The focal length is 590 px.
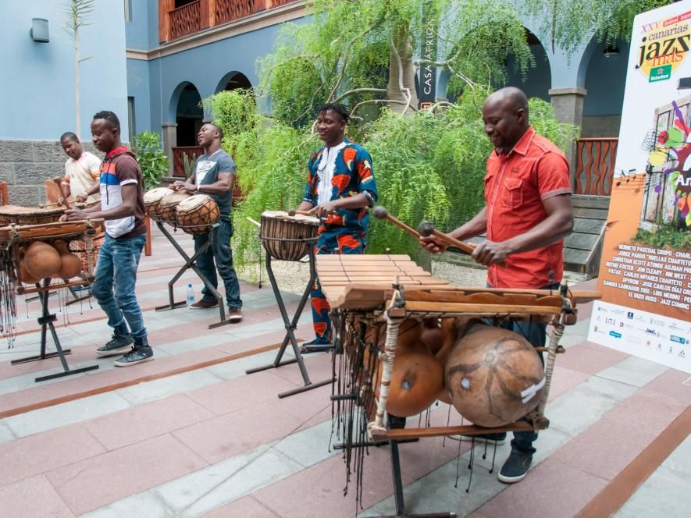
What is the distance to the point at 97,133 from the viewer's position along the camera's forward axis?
427 cm

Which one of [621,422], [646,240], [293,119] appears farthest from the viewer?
[293,119]

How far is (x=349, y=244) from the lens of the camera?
14.7 ft

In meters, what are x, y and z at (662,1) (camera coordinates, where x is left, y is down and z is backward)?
(-4.21, -3.42, -7.87)

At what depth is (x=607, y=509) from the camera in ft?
8.91

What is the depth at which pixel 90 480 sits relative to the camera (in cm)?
291

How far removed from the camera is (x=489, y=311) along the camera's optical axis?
81.3 inches

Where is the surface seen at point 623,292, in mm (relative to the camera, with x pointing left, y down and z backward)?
(-2271, 277, -4843)

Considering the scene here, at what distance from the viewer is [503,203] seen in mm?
2817

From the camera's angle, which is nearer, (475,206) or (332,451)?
(332,451)

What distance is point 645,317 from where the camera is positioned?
15.4 ft

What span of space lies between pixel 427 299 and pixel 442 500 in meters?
1.26

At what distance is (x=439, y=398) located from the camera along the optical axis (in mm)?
2339

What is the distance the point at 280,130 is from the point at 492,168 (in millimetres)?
4444

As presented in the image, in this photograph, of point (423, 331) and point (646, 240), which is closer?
point (423, 331)

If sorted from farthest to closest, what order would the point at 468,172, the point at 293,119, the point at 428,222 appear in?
the point at 293,119 > the point at 468,172 > the point at 428,222

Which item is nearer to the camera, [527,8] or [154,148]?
[527,8]

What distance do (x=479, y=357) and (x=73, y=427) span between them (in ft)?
8.46

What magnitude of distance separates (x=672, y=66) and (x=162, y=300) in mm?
5390

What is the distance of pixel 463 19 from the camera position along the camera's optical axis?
7134mm

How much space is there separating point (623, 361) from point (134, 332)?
3.87 m

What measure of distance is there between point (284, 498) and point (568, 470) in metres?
1.45

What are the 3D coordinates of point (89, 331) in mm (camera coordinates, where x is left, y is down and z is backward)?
(2364, 666, -5481)
